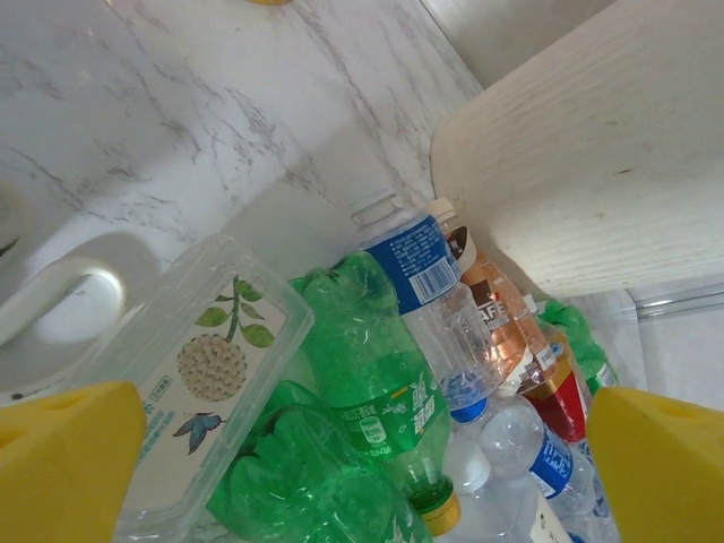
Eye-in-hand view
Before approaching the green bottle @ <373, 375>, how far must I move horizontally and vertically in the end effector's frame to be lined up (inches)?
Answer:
0.2 right, then 3.1 down
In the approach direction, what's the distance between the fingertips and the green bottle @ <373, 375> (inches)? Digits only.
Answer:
3.7
